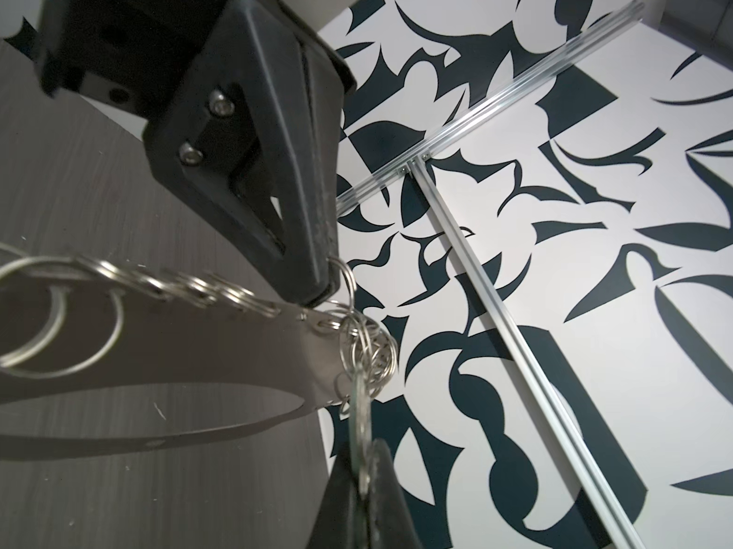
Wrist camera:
As the crow flies, the surface at (620, 118) to the surface at (373, 450) is 0.804 meters.
The photo places the surface at (0, 179) at a depth of 0.327 meters.
The depth of the surface at (70, 24) is 0.083 meters.
Relative to the camera, the surface at (620, 118) is deeper than the surface at (373, 450) by 0.540 meters.
The camera sees the surface at (660, 328) at a depth of 0.479 meters.
